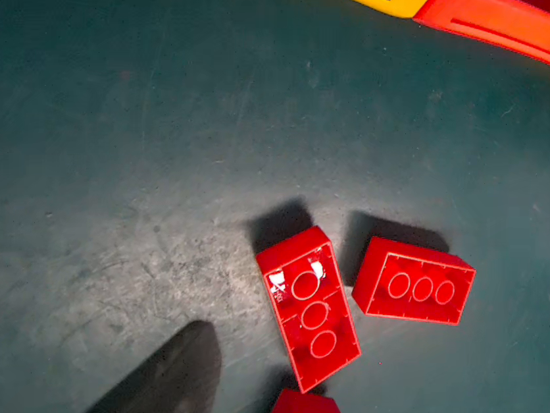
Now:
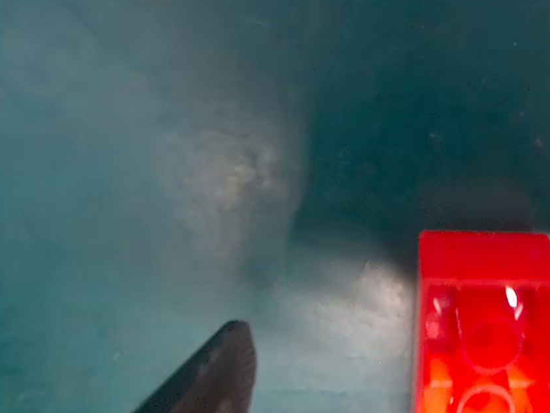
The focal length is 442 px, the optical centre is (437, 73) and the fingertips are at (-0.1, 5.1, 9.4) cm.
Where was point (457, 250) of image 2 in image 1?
[276, 252]
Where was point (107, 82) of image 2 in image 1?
[37, 273]
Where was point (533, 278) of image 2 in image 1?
[313, 248]
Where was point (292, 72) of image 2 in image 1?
[153, 214]
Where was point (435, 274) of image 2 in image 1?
[269, 269]
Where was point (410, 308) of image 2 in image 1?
[263, 295]
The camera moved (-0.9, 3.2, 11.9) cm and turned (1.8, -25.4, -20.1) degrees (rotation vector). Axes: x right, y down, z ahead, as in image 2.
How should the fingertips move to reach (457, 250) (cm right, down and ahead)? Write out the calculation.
Same point in image 1: (276, 252)
Lens distortion: small, but non-square pixels can throw off triangulation
Depth ≈ 10.2 cm
Right of the camera ≈ 0.5 cm
Down from the camera ≈ 3.8 cm
Offset = (right, down, depth) − fingertips = (0.5, 3.8, 10.2) − (-0.1, 5.1, 9.4) = (0.6, -1.3, 0.8) cm
If I closed now, would that point be between the fingertips? maybe
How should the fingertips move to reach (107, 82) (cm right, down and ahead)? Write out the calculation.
Same point in image 1: (37, 273)
Lens distortion: small
Corrected for the turn = (37, 273) rotated by (-1.8, 25.4, 20.1) degrees = (267, 153)
Parallax in x = 267 − 107 = 160 px
Pixels from centre = 267 − 437 = -170 px
Depth = (focal length × move right − pixels from centre × move ahead) ÷ parallax = (442 × (-0.9) − (-170) × 11.9) ÷ 160 = (-397.8 − (-2023)) ÷ 160 = 1625.2 ÷ 160 = 10.2 cm
Right of the camera = (x − centre x) × depth ÷ focal length = (107 − 437) × 10.2 ÷ 442 = -7.6 cm
Down from the camera = (y − centre y) × depth ÷ focal length = (82 − 73) × 10.2 ÷ 442 = 0.2 cm
Offset = (right, down, depth) − fingertips = (-7.6, 0.2, 10.2) − (-0.1, 5.1, 9.4) = (-7.5, -4.9, 0.8) cm
If I closed now, would that point be between the fingertips? no
